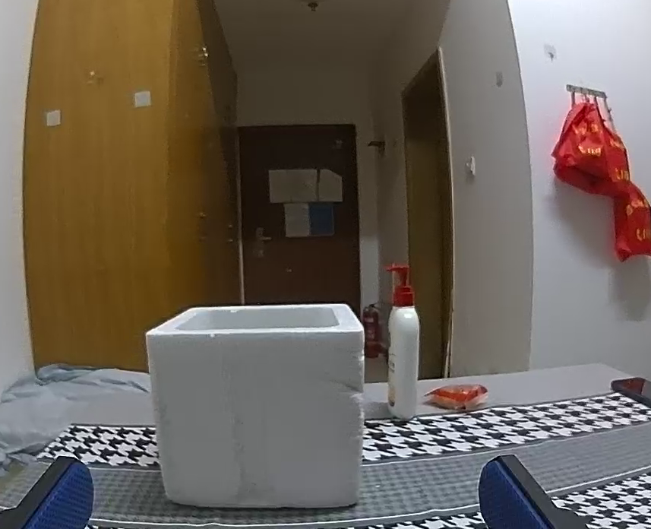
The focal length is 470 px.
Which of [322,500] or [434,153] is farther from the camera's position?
[434,153]

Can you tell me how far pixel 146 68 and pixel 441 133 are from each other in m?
1.68

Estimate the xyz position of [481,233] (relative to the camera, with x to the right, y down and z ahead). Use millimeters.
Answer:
(706, -149, 2032)

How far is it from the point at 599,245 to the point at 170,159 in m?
1.63

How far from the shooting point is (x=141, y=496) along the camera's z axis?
38.4 centimetres

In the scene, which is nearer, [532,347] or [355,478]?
[355,478]

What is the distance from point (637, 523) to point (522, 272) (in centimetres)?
145.5

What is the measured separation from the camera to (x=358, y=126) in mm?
4179

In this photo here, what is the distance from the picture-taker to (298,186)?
4159 millimetres

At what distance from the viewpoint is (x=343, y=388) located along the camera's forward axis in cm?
37.0

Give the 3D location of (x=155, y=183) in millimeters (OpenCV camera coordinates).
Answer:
(-588, -294, 1549)

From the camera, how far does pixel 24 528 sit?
2.61 inches

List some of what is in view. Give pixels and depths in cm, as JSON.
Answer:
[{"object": "white pump bottle", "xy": [405, 356], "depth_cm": 59.0}, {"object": "crumpled light blue cloth", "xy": [54, 410], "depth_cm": 122.1}, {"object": "small orange-red packet", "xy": [456, 396], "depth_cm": 62.1}, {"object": "white foam box", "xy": [257, 406], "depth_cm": 36.6}]

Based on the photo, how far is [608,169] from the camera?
4.775ft

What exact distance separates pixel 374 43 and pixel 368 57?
0.33 m

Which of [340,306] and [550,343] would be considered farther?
[550,343]

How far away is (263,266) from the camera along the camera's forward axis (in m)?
4.15

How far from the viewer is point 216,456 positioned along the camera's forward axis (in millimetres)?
366
